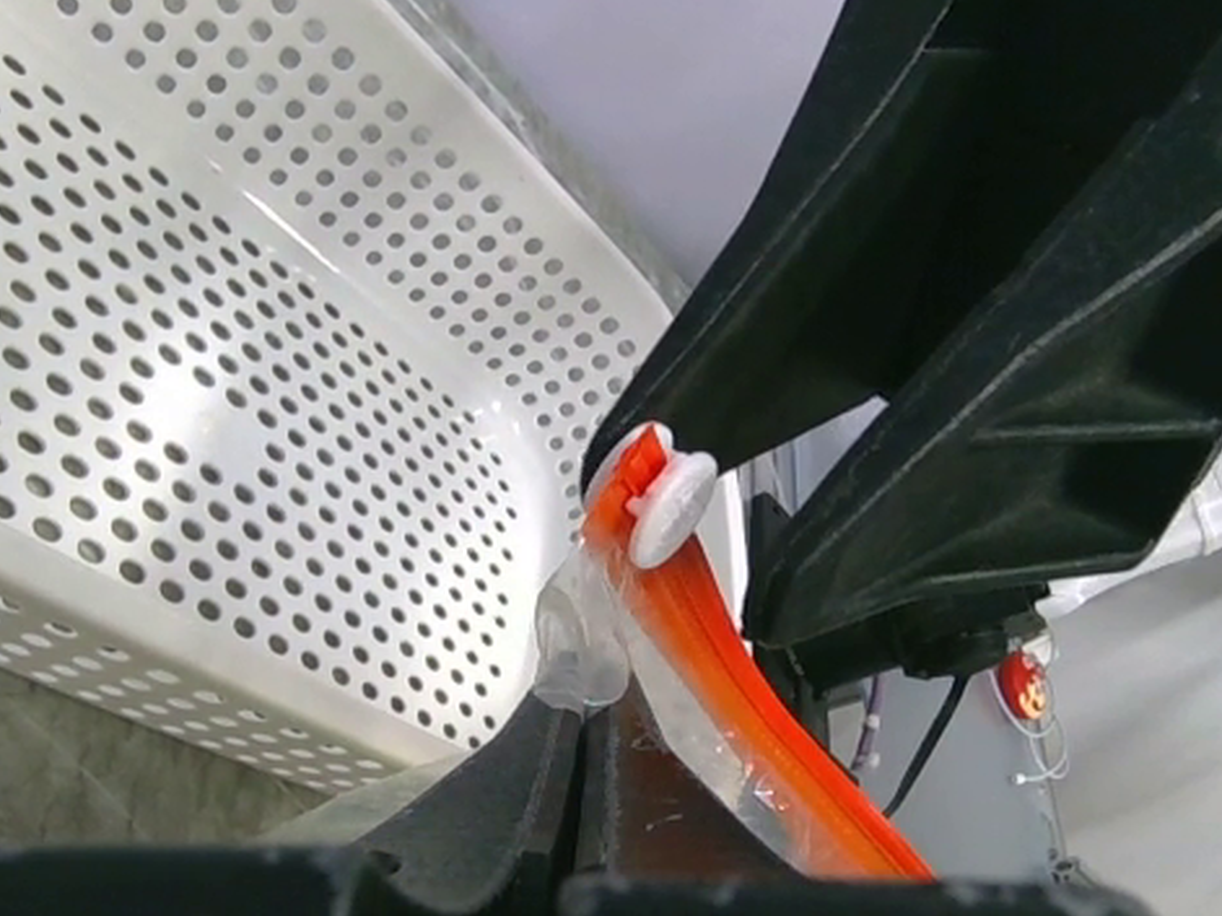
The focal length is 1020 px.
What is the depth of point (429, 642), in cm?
35.8
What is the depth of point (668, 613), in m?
0.145
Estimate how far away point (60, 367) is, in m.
0.278
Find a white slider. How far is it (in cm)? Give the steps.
Position in the image: (668, 496)
Opposite edges: (631, 555), (710, 455)
Size in the image = sqrt((710 - 631)**2 + (555 - 455)**2) = 127 px
True size ~ 1.7 cm
Distance from the camera = focal length * true size / size in the image = 1020 * 1.7 / 127 = 13.7 cm
